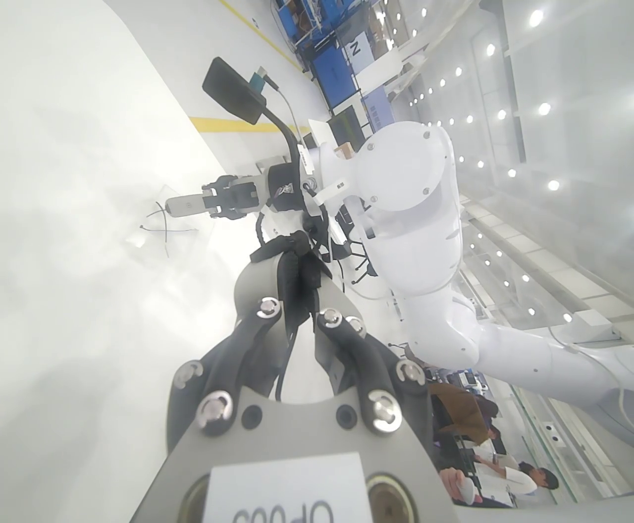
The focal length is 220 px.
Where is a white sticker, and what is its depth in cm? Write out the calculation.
Position in the image: (320, 489)
Edges: (209, 487), (365, 487)
Size in pixels = 365 − 209 = 156 px
True size ≈ 3.3 cm
Depth = focal length × true size / size in pixels = 220 × 3.3 / 156 = 4.7 cm
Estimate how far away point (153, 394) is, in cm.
26.4
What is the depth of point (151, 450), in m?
0.245
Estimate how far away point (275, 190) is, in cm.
24.1
